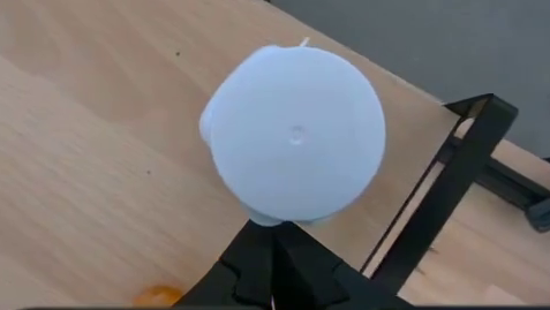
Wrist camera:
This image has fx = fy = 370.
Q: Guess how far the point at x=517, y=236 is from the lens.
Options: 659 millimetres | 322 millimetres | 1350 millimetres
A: 322 millimetres
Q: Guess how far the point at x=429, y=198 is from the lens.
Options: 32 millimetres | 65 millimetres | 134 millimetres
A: 134 millimetres
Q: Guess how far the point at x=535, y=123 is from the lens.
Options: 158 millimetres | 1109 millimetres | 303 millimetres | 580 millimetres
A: 1109 millimetres
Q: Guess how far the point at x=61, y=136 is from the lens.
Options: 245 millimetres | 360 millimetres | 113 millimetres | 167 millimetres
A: 167 millimetres
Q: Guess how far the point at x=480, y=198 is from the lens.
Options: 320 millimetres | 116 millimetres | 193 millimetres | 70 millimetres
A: 320 millimetres
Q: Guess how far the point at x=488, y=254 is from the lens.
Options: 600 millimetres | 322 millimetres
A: 322 millimetres
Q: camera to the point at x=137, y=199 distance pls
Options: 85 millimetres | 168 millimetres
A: 168 millimetres
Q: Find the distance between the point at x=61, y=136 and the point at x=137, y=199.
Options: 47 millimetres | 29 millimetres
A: 47 millimetres
